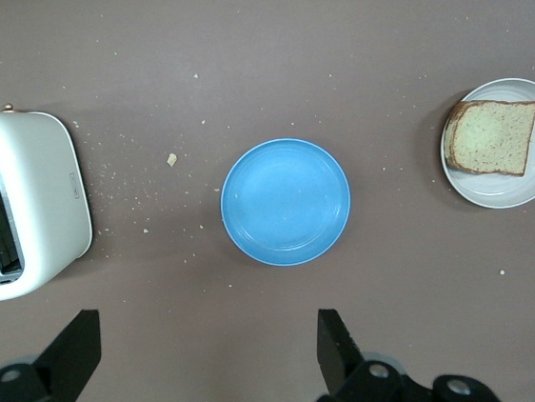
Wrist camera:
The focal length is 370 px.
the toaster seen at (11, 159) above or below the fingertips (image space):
above
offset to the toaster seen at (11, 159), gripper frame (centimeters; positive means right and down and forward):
(-24, -6, 25)
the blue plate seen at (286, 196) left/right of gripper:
right
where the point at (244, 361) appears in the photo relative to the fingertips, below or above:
below
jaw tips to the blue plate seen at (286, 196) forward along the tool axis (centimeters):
42
